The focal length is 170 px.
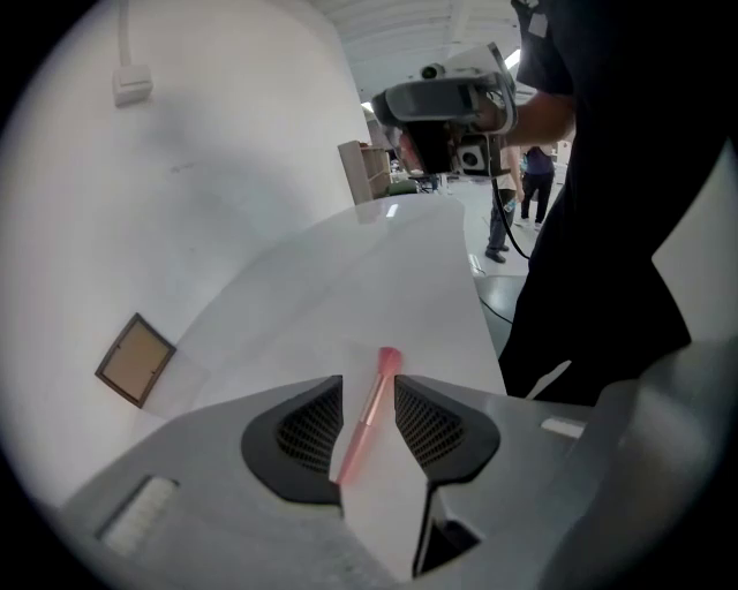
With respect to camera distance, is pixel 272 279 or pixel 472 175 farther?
pixel 272 279

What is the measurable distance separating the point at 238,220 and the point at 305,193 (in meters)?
0.361

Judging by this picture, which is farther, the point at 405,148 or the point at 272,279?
the point at 272,279

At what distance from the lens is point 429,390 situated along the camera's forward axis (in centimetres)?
8.3

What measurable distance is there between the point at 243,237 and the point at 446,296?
553 mm

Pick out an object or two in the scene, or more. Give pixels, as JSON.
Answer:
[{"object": "slim pink makeup brush", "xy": [371, 407]}]

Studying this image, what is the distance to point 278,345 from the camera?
213mm

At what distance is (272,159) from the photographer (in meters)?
0.503

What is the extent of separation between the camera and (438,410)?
67 mm

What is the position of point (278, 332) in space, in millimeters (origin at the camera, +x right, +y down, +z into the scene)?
(-131, 59, 231)

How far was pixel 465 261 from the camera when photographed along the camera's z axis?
24.7 centimetres

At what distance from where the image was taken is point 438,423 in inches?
2.61

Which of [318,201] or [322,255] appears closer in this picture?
[322,255]

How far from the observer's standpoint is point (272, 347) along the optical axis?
0.212m

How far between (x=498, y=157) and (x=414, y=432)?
0.838 feet

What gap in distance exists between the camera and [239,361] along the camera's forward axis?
205mm

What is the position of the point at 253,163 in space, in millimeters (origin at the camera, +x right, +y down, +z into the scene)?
(-384, -427, 433)

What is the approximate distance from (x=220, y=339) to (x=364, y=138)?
1.934m
